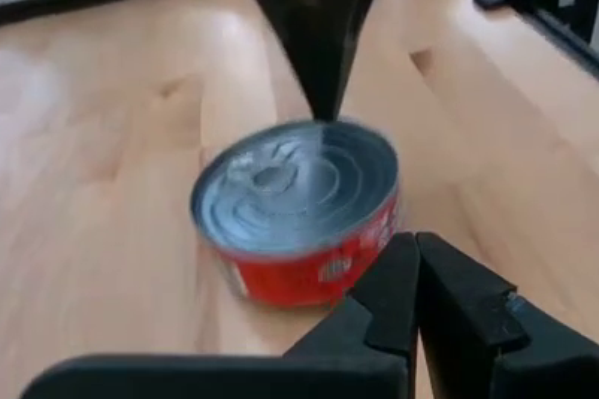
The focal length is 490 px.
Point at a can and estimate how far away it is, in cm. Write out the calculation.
Pixel: (295, 200)
Endpoints: (193, 213), (398, 213)
Size in pixels = 398 - 193 = 205 px
Physical size ≈ 7.8 cm
Distance = focal length × physical size / size in pixels = 490 × 7.8 / 205 = 18.6 cm
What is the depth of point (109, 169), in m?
0.28
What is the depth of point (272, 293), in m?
0.18
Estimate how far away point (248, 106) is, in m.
0.31
